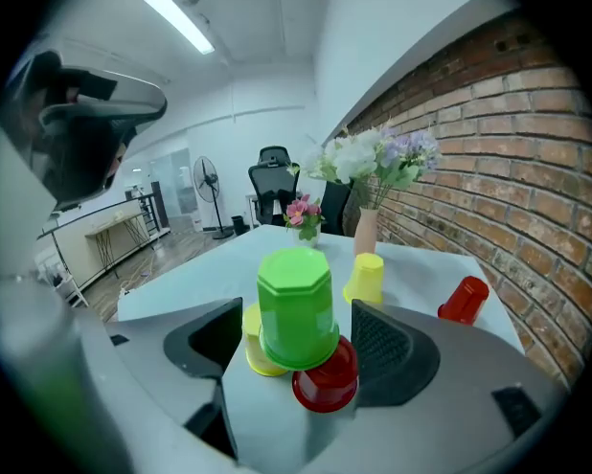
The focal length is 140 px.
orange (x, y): not in view
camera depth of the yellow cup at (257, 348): 4.9 inches
